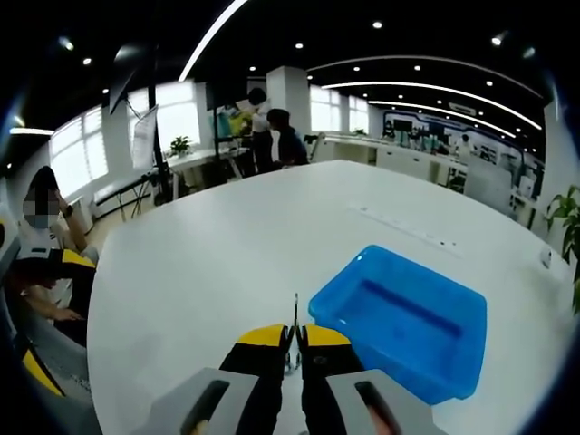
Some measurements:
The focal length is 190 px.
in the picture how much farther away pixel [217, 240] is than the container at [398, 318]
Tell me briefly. About 157 mm.
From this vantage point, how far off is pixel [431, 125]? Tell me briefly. Roughly 3392 mm from the viewpoint.
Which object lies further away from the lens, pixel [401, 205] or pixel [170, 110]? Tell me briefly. It would be pixel [170, 110].
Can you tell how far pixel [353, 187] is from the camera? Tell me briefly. Depth: 577 mm.
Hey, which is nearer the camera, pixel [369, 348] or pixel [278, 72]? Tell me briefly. Pixel [369, 348] is closest.
